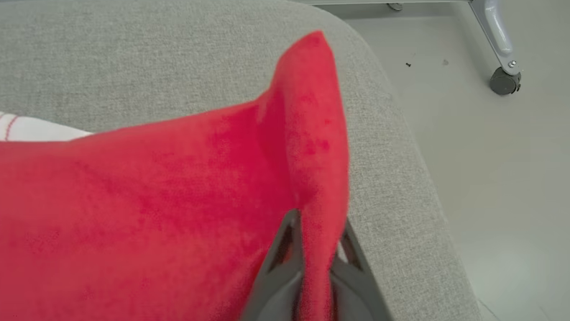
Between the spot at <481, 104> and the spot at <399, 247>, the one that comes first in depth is the spot at <399, 247>.
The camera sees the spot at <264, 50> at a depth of 9 inches.
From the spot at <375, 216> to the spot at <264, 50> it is 5 inches.
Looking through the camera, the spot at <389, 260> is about 7 inches away.
